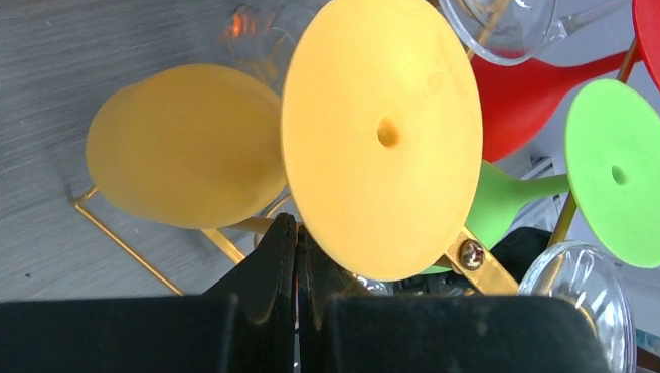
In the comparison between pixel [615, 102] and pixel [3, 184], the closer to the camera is pixel [615, 102].
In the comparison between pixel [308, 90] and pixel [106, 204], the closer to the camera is pixel [308, 90].
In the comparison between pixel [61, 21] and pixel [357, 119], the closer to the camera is pixel [357, 119].
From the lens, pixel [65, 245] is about 35.6 cm away.
